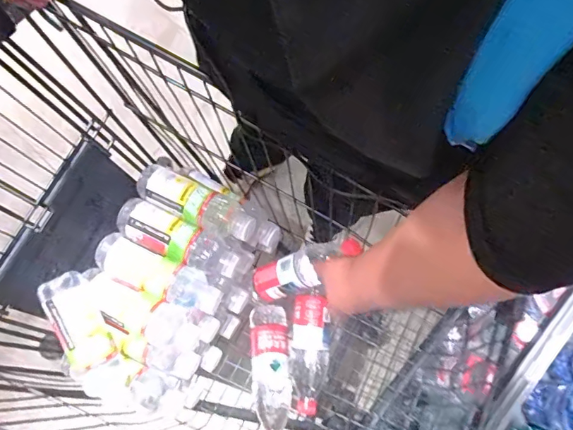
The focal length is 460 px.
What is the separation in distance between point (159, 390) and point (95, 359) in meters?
0.130

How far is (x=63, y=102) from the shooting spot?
0.638m

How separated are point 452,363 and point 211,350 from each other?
470mm

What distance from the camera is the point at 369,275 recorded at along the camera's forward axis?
1.681 ft

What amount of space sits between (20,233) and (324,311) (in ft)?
1.576

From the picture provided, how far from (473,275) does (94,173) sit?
22.28 inches

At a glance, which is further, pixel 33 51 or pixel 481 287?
pixel 33 51

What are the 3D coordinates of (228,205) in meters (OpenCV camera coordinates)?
(-0.091, -0.015, 0.732)

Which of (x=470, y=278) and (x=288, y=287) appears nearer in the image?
(x=470, y=278)

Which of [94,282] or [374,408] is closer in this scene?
[94,282]

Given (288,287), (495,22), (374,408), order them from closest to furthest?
(495,22), (288,287), (374,408)

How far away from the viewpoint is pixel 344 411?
112.0cm

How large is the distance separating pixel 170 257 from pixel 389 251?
0.389 metres

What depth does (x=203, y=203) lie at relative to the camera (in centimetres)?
72.8

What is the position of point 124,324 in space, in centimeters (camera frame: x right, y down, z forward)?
(-24.0, 16.2, 68.0)

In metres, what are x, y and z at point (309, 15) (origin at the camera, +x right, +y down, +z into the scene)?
(0.011, -0.096, 0.227)

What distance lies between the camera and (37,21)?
584 mm

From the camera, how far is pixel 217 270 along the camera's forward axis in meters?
0.733

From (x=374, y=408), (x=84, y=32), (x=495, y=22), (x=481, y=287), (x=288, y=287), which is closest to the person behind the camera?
(x=495, y=22)

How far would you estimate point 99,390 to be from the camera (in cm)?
70.1

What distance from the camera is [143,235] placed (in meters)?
0.748

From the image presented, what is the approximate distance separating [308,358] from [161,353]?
0.238 metres

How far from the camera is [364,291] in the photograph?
1.716 feet
